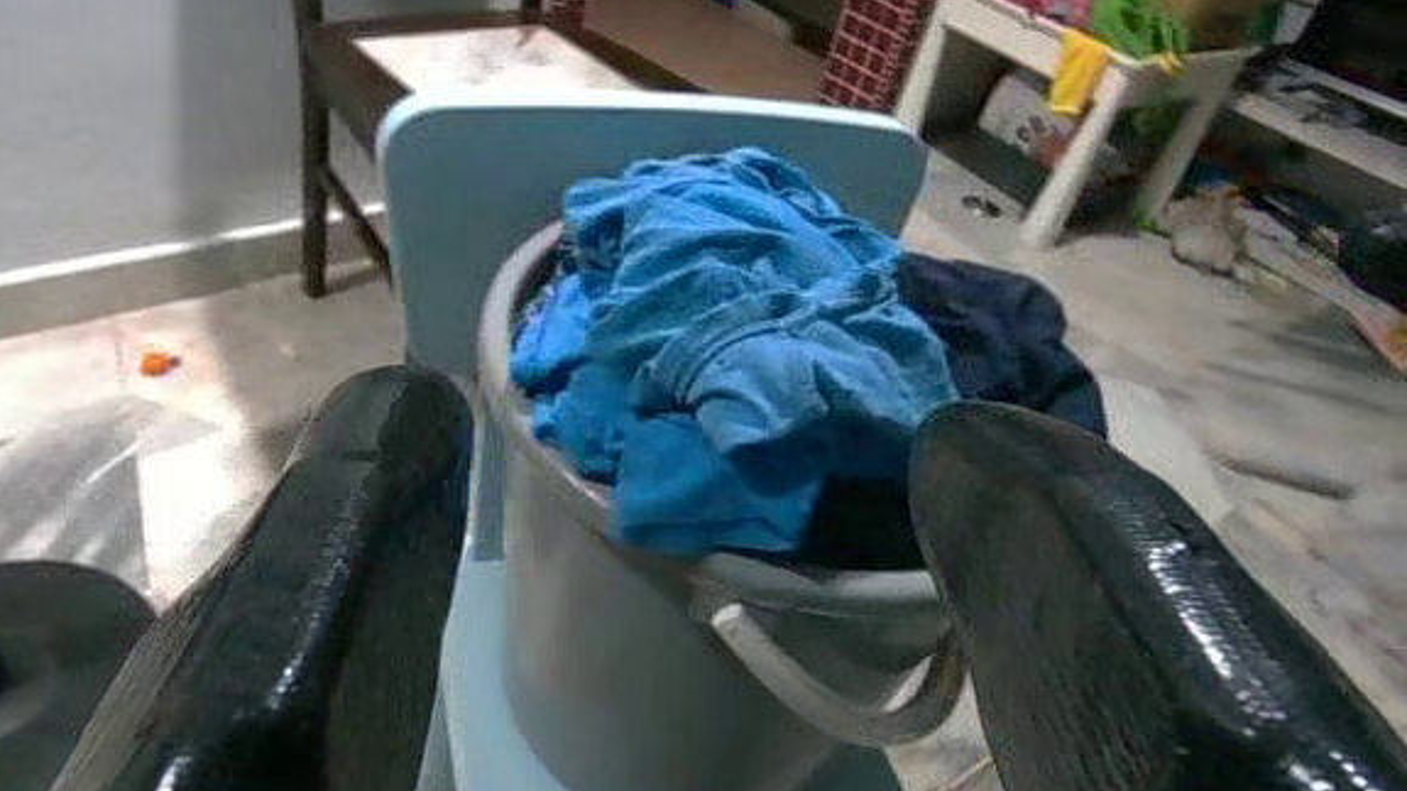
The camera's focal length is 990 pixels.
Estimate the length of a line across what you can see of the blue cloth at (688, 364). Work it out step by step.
Actual size ≈ 18.2 cm
Edges: (536, 431), (895, 274)
Apparent size = √((895 - 536)² + (431 - 274)²) = 392 px
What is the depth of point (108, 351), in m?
1.30
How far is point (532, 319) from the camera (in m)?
0.52
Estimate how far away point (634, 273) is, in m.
0.45
